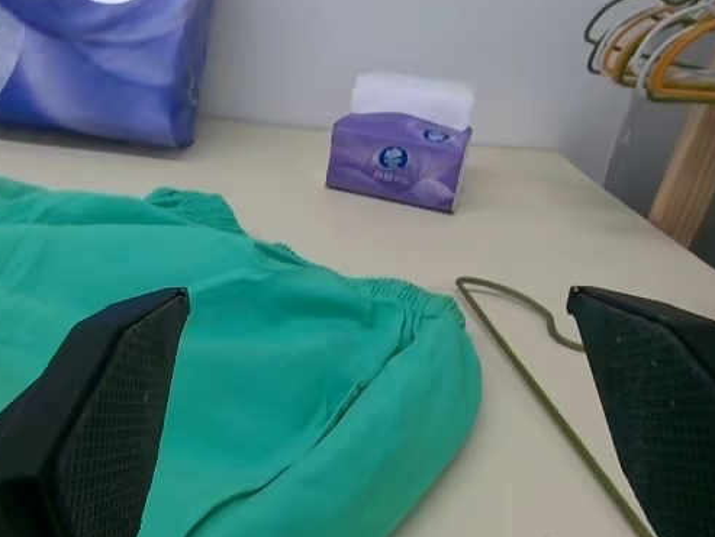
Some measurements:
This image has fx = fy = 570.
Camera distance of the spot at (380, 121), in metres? 0.511 m.
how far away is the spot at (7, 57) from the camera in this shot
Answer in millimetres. Close to 495 mm.
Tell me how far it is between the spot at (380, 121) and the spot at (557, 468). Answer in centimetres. approx 35.3 cm
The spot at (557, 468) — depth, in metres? About 0.232 m from the camera.
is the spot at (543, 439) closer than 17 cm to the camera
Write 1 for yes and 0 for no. 0
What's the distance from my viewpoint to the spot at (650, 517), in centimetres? It's roughly 8.4 cm from the lens.
